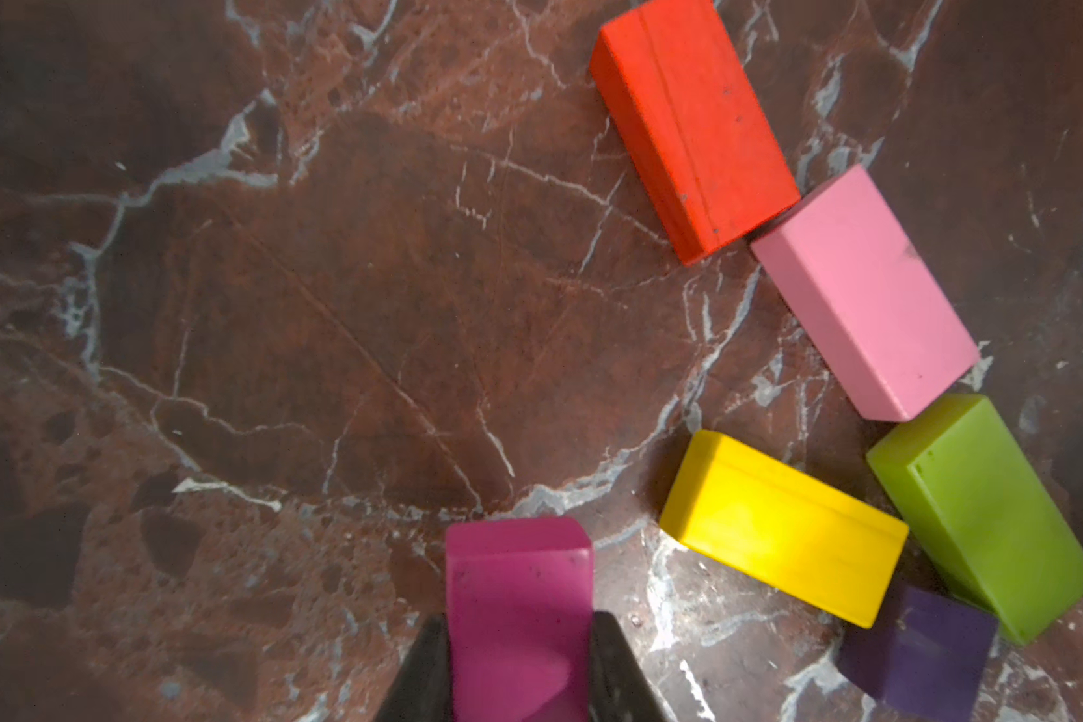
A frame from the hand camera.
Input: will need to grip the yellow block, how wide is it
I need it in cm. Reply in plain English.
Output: Edge to edge, the yellow block spans 2.8 cm.
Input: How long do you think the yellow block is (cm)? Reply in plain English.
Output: In real life, the yellow block is about 6.2 cm long.
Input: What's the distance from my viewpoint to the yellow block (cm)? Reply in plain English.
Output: Relative to the camera, the yellow block sits at a depth of 11.4 cm.
